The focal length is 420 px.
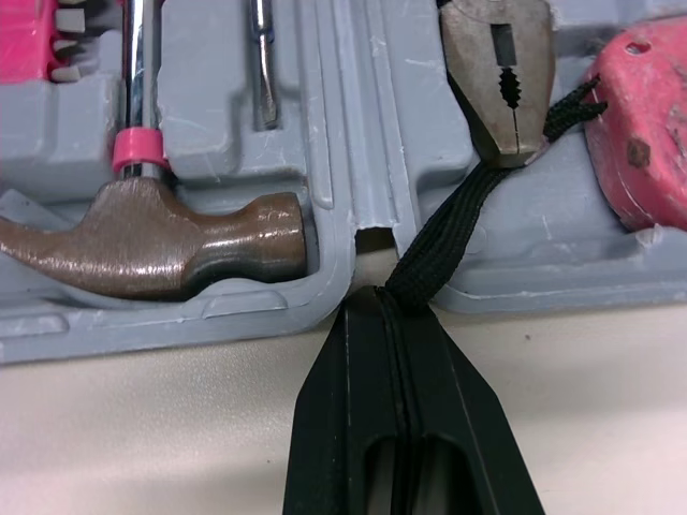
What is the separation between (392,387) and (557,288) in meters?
0.048

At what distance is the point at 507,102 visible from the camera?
0.096 metres

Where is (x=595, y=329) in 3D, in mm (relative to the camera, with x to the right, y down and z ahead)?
(59, 16, 99)

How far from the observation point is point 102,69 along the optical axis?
0.103m

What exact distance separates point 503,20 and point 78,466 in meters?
0.145

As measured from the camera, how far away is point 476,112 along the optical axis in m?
0.095

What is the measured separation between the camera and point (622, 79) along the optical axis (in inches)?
3.71

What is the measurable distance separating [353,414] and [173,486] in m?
0.063

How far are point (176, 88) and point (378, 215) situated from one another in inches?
2.22

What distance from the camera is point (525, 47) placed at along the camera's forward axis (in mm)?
98

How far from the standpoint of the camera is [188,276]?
0.285 ft

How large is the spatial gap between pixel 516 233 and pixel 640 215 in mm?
26

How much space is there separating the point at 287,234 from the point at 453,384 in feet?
0.145

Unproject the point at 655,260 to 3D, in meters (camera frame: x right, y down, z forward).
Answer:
(0.066, 0.000, 0.089)

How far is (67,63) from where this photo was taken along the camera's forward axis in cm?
10.4

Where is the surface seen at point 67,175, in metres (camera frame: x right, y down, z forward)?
(-0.063, -0.019, 0.095)

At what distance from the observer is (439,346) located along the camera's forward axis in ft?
0.237

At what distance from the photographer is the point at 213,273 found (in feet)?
0.291
